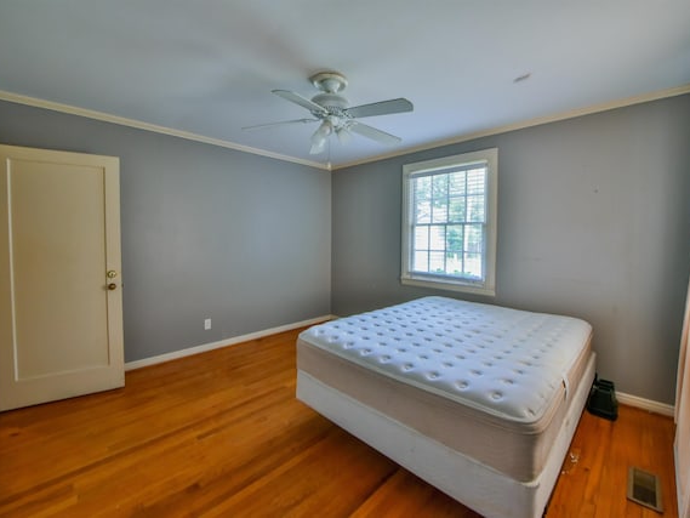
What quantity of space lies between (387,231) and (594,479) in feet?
10.3

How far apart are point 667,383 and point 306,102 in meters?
3.43

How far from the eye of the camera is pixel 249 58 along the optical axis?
2.02 m

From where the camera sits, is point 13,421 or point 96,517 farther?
point 13,421

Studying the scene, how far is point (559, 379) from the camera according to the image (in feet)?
5.59

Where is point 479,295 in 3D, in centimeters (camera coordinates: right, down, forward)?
(148, 40, 353)

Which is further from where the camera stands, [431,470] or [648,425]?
[648,425]

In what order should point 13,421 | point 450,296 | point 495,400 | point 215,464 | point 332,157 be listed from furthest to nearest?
point 332,157 → point 450,296 → point 13,421 → point 215,464 → point 495,400

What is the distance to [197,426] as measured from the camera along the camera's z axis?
2304 mm

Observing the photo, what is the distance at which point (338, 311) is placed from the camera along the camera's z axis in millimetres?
5077

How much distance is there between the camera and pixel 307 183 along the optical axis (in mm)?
4715

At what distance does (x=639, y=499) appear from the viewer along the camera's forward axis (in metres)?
1.71

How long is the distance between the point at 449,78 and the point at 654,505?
2764 millimetres

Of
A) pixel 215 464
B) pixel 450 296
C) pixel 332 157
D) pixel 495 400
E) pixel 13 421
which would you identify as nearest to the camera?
pixel 495 400

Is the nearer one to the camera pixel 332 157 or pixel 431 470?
pixel 431 470

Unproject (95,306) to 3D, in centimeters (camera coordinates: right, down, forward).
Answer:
(-223, 42, 278)

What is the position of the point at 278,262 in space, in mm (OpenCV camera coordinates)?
(-946, 51, 4445)

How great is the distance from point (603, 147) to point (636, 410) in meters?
2.18

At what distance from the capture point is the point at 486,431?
1.41 m

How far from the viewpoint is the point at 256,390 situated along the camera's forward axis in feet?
9.34

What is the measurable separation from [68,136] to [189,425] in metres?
2.71

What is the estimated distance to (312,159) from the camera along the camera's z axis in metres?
4.60

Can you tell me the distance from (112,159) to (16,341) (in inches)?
65.8
